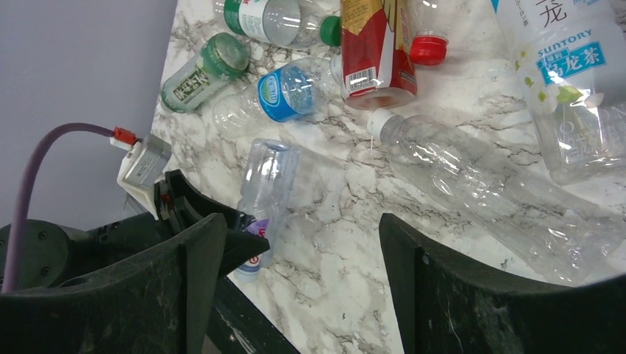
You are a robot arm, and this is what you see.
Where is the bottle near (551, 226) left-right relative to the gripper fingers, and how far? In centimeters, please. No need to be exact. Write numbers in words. Right by twenty centimetres
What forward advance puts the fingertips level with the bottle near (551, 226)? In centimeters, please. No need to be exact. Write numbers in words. Five centimetres
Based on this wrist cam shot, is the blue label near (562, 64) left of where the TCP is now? Nope
